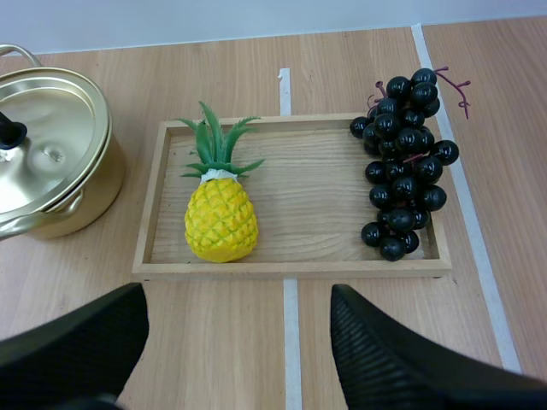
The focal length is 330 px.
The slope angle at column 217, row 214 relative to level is 6 degrees.
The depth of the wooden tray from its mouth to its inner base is 0.016 m.
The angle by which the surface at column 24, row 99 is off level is 7 degrees.
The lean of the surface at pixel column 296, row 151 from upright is 89 degrees.
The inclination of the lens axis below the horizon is 65 degrees.
